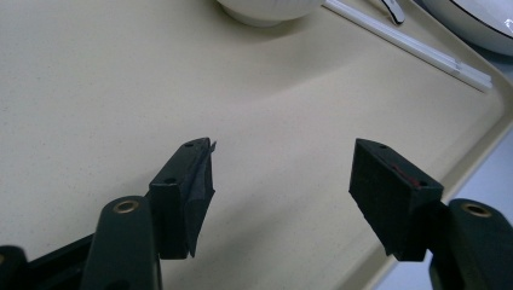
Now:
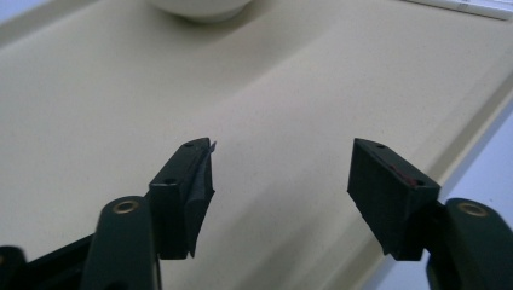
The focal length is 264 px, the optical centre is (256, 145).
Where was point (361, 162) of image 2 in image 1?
on the gripper
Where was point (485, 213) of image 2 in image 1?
on the gripper
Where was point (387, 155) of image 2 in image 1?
on the gripper
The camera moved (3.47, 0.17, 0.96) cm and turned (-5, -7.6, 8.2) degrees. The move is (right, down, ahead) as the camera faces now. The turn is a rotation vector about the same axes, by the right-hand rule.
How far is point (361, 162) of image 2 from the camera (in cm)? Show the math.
Match in image 1: it moves with the camera, so can't triangulate
Depth by eye ≈ 9.5 cm
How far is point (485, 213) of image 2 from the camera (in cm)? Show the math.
Match in image 1: it moves with the camera, so can't triangulate
Depth by eye ≈ 6.5 cm
